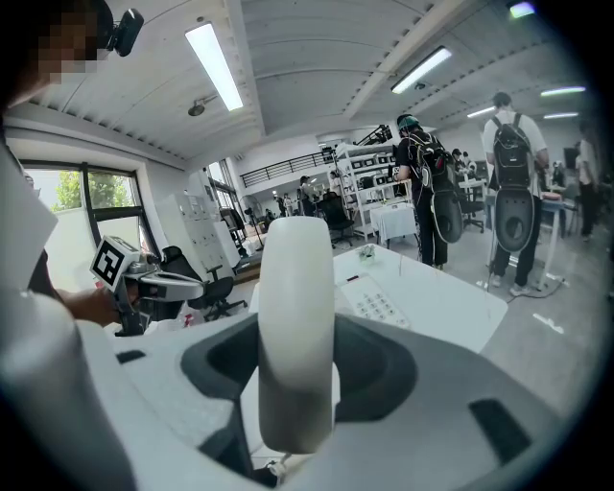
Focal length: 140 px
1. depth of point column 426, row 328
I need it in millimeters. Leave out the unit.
242
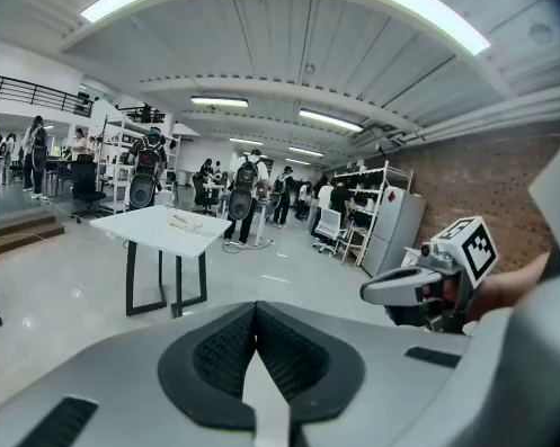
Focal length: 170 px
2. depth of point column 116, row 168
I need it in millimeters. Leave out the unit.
2128
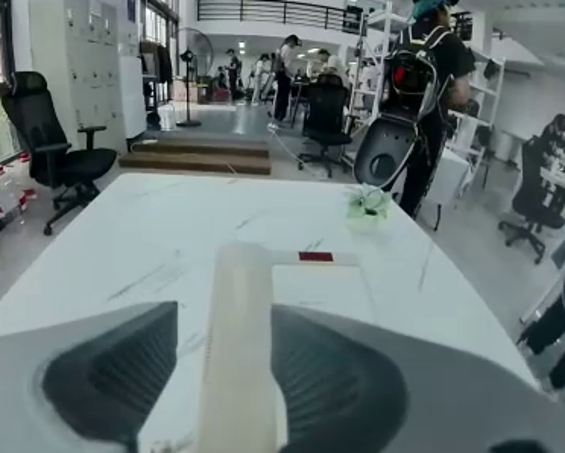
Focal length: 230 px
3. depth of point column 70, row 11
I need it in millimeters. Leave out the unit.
817
